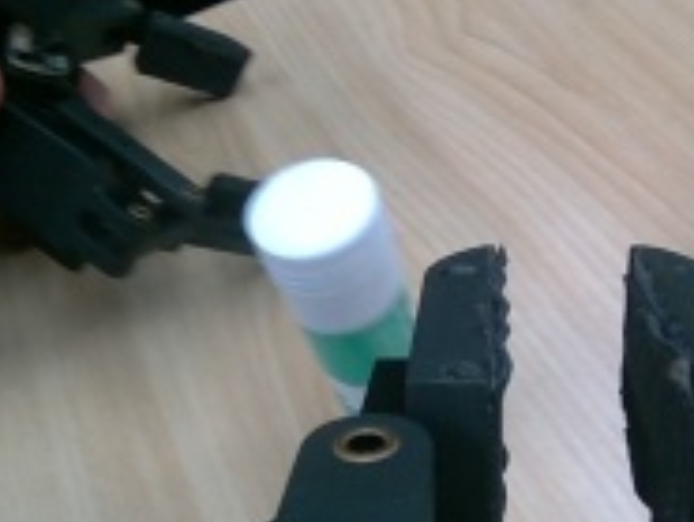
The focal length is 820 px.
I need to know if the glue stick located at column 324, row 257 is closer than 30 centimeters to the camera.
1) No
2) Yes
2) Yes
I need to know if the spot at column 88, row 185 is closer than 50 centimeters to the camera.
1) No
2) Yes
2) Yes
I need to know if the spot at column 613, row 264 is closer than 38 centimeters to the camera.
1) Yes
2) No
1) Yes
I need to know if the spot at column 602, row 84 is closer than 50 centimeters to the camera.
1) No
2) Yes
2) Yes
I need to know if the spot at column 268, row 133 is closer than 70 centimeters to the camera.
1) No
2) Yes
2) Yes
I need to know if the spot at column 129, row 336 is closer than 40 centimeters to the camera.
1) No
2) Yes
2) Yes
